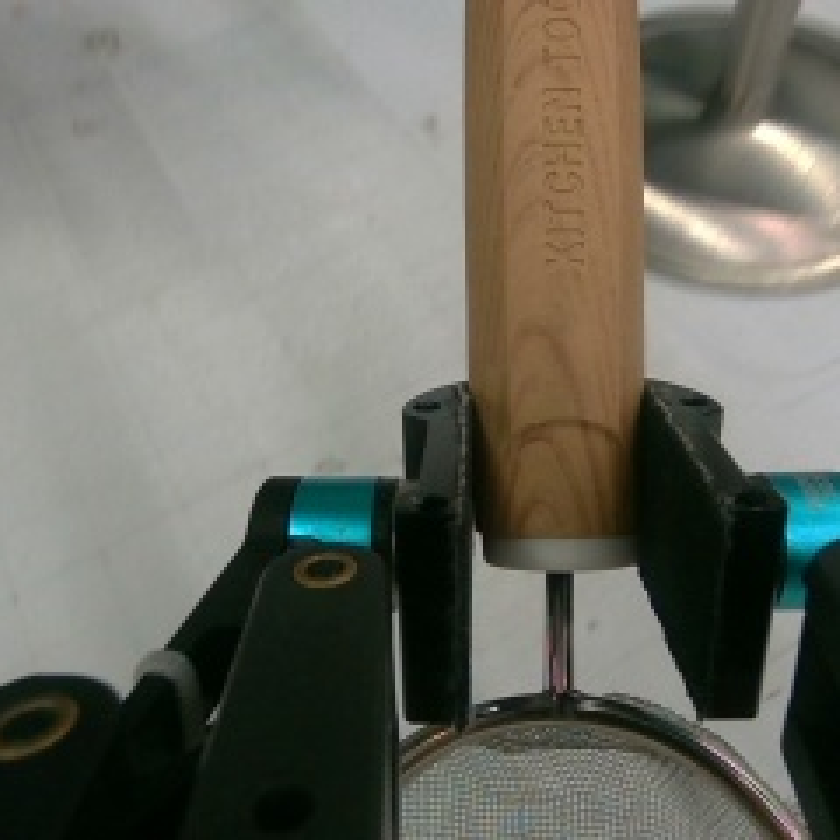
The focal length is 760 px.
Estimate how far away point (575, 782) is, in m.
0.089
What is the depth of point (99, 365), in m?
0.238
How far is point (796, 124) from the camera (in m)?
0.264
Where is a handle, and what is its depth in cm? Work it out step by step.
Pixel: (554, 271)
Opposite edges: (470, 285), (638, 285)
Size in the image = 638 - 470 = 168 px
True size ~ 2.0 cm
Distance = focal length * true size / size in the image = 760 * 2.0 / 168 = 9.0 cm
